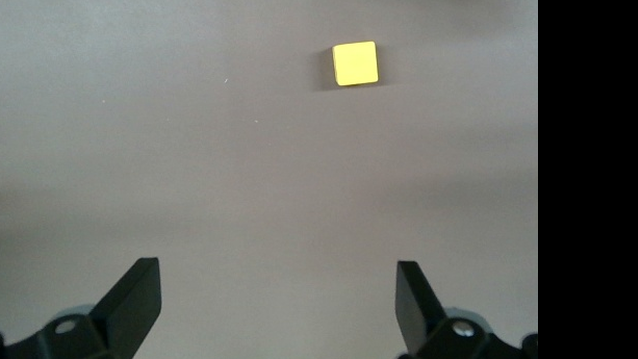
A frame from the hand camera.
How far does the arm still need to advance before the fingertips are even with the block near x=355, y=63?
It's 33.9 cm.

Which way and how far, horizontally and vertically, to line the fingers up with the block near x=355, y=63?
7.1 cm right and 9.5 cm up, roughly.

